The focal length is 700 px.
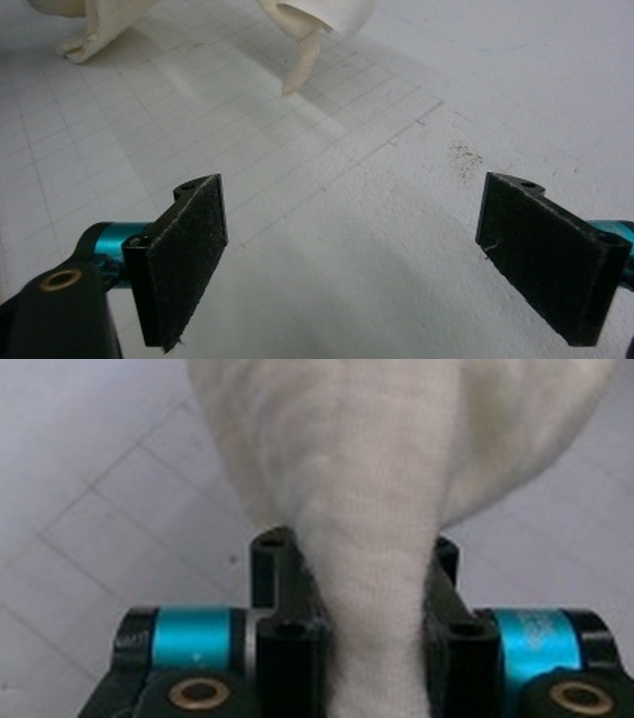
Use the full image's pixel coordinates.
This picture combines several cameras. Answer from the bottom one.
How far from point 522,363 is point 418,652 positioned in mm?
52

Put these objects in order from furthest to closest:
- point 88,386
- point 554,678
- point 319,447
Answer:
point 88,386, point 319,447, point 554,678

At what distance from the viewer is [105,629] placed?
0.561ft

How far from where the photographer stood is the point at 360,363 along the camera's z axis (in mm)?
98

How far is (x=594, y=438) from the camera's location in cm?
24.8

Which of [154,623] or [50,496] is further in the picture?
[50,496]

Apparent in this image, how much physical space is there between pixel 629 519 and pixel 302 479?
0.569ft

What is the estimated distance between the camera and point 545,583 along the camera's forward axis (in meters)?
0.21

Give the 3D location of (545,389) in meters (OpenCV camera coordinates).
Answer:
(0.038, -0.025, 0.119)

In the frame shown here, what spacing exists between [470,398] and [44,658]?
116 millimetres

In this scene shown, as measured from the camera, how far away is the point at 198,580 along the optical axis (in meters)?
0.18

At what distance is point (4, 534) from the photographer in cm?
17.5

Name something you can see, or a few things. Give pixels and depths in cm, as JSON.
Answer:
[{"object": "cream cloth bag", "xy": [418, 374], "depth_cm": 9.8}]

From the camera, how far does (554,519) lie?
0.745 feet

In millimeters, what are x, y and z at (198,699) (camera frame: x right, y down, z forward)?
(-12, 16, 70)

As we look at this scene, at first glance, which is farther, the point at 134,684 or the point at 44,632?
the point at 44,632

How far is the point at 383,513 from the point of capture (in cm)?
9.3
